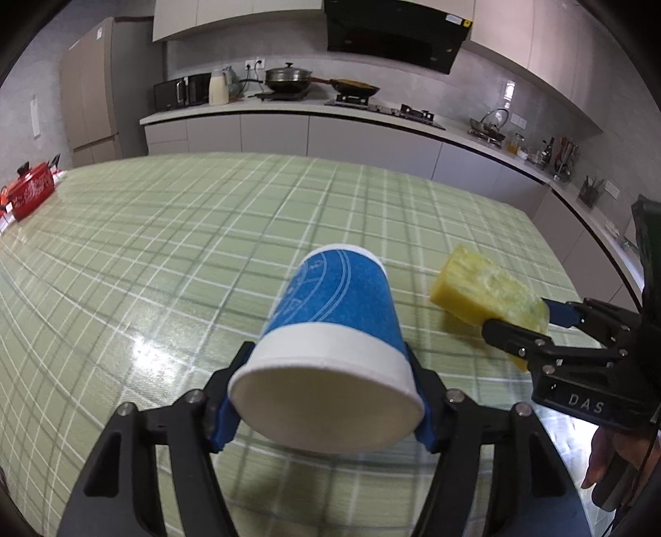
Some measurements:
What's the camera's distance to pixel (236, 213)?
I'd estimate 0.242 m.
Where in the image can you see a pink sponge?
I don't see the pink sponge anywhere in the frame.
Give a pixel on a green checked table, and its distance along the optical axis in m.
(165, 231), 0.216 m
Taking 0.2 m as the threshold, is pixel (285, 356) beyond it from the camera?
No.
Locate a sponge and estimate the distance from the camera (m).
(483, 289), 0.147 m
